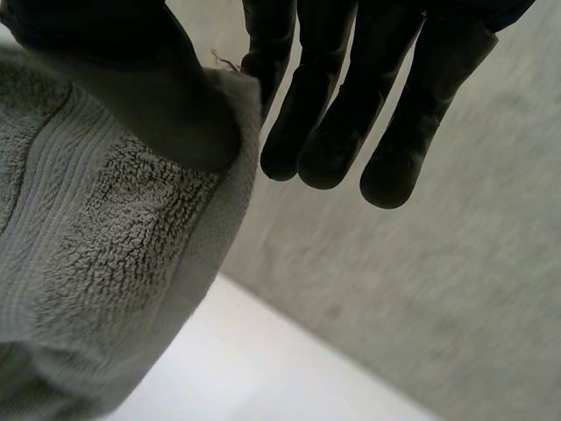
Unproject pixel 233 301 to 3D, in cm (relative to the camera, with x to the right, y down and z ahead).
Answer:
(-9.0, 19.2, 70.7)

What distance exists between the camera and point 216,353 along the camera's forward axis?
1.748 ft

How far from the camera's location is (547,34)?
1.863ft

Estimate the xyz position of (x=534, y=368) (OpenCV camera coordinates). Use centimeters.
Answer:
(43.5, 27.3, 58.0)

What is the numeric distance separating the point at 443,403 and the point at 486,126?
1.665 feet

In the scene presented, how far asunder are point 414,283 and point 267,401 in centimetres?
34.5

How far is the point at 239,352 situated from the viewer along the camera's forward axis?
1.838ft

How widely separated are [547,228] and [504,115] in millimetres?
205

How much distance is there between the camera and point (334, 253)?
70.7 centimetres

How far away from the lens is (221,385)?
1.539 ft

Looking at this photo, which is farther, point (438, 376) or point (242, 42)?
point (242, 42)

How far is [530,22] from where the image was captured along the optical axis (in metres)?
0.576

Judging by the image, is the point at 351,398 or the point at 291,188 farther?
the point at 291,188

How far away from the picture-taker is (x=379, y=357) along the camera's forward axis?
0.673 m

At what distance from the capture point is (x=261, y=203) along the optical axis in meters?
0.767

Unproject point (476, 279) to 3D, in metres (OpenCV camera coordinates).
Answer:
(0.355, 0.128, 0.612)

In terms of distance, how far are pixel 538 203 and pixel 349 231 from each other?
1.063 feet

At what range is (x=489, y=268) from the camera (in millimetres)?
605

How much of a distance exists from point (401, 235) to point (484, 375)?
0.926 feet

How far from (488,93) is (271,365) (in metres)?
0.598
